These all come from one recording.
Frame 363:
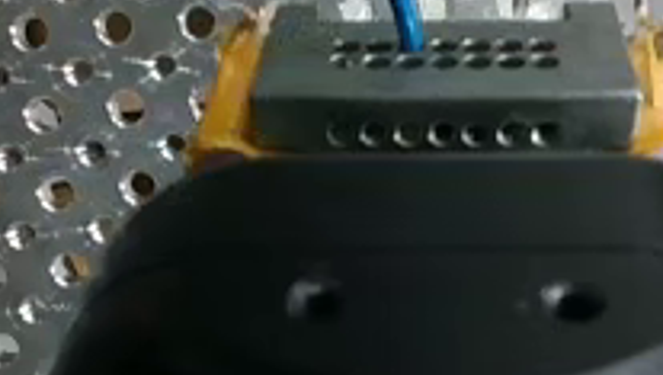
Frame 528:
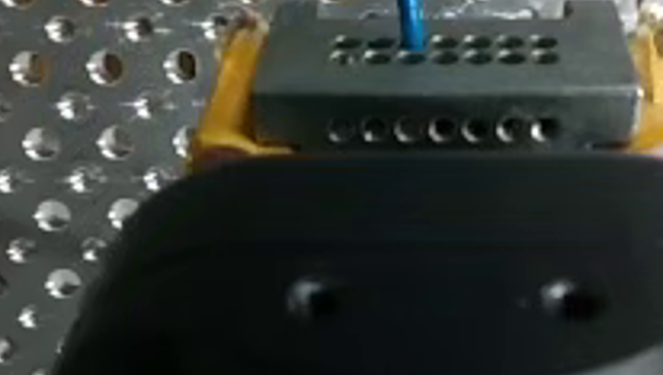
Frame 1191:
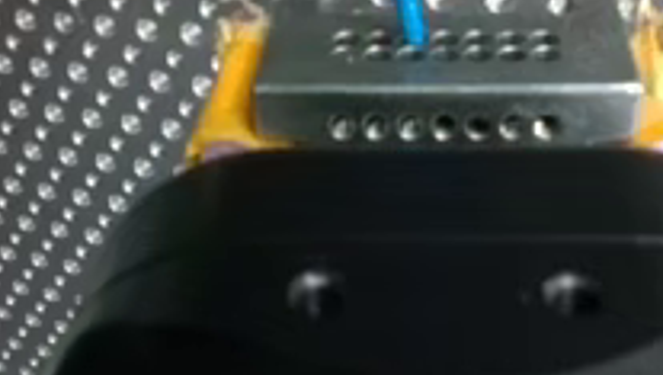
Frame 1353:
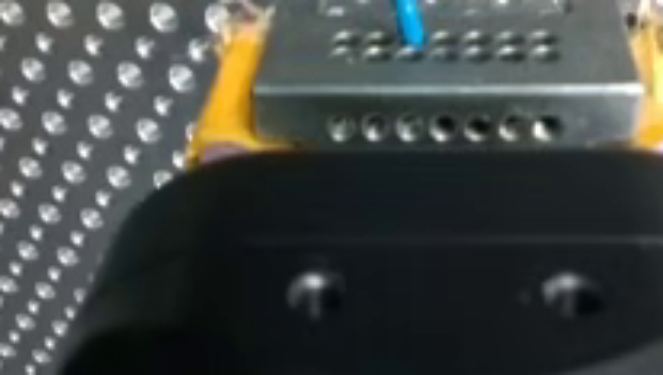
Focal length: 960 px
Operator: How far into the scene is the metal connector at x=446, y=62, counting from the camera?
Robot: 4.8 in
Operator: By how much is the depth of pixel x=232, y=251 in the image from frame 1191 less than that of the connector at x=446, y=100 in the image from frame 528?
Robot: 1.5 in
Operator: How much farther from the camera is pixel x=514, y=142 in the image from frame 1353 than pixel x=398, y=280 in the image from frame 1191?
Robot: 1.7 in
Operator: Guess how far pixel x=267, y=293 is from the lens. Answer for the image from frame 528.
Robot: 3.1 in
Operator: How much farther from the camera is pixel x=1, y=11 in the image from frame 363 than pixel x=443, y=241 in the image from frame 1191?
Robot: 6.4 in
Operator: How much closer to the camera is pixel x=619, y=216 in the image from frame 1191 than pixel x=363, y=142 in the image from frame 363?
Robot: 1.6 in
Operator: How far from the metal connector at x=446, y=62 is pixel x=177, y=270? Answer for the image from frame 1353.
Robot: 2.2 in
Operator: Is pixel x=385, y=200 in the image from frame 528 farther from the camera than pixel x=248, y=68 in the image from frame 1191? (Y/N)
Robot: N
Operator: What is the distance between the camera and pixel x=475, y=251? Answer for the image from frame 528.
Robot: 3.2 in
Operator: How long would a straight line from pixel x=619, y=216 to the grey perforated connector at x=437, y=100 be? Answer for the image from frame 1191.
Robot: 1.6 in
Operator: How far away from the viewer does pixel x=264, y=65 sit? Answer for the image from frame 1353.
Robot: 4.9 in
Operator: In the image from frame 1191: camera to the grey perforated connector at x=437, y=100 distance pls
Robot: 4.6 in
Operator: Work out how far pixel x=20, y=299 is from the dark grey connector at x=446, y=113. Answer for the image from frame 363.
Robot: 6.8 in
